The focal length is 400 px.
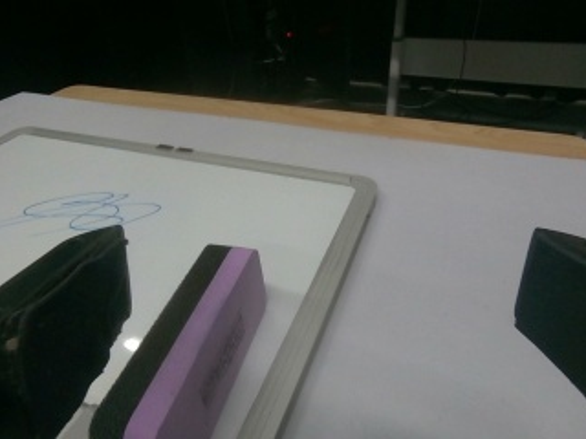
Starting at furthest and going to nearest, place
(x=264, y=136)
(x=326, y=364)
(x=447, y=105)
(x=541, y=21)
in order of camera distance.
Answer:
(x=447, y=105)
(x=541, y=21)
(x=264, y=136)
(x=326, y=364)

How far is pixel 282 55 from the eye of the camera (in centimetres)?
202.3

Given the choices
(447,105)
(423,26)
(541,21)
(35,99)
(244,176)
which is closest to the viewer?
(244,176)

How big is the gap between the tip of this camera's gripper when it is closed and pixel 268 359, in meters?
0.129

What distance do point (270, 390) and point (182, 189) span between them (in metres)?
0.210

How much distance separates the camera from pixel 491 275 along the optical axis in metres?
0.264

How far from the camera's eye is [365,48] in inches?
71.27

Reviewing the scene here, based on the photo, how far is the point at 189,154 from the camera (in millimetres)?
401

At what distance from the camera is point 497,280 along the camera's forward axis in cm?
26.0

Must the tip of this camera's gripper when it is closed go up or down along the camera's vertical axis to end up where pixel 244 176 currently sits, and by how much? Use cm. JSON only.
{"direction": "up", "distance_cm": 4.6}

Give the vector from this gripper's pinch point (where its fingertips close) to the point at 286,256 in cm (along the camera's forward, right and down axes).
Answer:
(16.8, -1.0, 2.0)

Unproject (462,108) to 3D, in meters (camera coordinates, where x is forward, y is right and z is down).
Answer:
(1.826, 0.768, -0.504)

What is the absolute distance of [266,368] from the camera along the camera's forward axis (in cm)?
21.5

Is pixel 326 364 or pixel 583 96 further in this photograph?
pixel 583 96

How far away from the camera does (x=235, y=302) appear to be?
0.197m

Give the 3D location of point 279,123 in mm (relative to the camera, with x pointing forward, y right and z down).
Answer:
(477, -17, -115)

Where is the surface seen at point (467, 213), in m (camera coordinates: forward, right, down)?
(0.316, 0.137, -0.005)

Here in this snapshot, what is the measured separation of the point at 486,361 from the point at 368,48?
181.6 cm

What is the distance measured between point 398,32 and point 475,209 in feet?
4.975

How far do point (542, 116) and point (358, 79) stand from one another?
807 mm

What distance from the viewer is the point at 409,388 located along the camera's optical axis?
20.7cm

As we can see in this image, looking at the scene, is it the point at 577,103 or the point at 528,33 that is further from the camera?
the point at 577,103

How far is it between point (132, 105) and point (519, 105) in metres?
1.772

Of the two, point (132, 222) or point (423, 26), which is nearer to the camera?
point (132, 222)

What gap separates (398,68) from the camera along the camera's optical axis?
1688mm

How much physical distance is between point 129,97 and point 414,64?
1.398 m

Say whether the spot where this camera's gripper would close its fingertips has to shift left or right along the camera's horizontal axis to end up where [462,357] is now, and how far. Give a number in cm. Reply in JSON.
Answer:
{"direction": "right", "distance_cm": 8.7}
